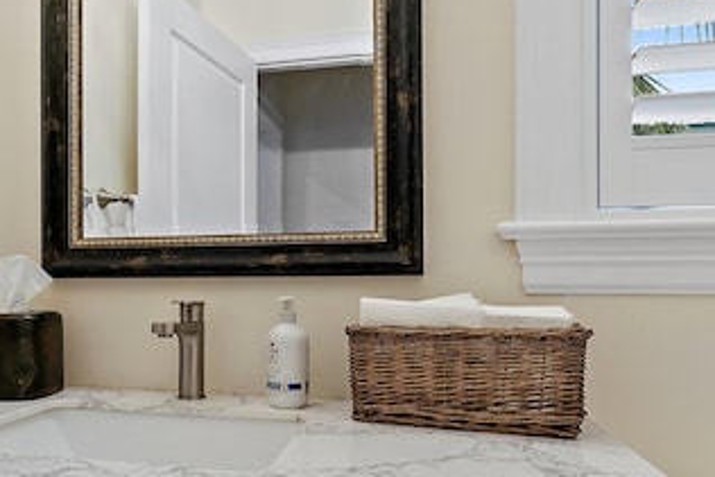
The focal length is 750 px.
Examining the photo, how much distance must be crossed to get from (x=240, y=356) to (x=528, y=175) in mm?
551

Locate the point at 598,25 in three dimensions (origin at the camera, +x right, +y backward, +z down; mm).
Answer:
(358, -1237, -320)

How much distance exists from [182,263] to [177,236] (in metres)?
0.05

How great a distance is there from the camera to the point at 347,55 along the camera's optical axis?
127 cm

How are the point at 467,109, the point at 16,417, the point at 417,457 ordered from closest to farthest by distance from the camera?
the point at 417,457
the point at 16,417
the point at 467,109

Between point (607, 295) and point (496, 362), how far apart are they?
286mm

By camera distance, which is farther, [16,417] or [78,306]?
[78,306]

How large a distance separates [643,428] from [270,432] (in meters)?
0.56

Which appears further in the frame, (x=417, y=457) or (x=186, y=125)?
(x=186, y=125)

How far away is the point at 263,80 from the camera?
1.28m

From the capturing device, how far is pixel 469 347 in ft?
3.33

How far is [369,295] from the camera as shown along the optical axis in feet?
4.11

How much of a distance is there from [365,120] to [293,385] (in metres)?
0.44

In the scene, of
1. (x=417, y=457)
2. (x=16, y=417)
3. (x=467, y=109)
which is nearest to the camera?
(x=417, y=457)

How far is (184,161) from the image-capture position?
4.29 ft

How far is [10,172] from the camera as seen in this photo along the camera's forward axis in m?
1.37

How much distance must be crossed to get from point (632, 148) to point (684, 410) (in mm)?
398

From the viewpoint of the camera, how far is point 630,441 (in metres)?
1.18

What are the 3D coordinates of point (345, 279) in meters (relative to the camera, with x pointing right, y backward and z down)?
(-0.02, -1.26, 0.07)

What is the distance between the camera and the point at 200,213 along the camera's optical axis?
1290 millimetres

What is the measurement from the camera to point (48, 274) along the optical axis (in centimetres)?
131

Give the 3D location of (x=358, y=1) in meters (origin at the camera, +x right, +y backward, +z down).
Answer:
(0.00, -1.27, -0.38)
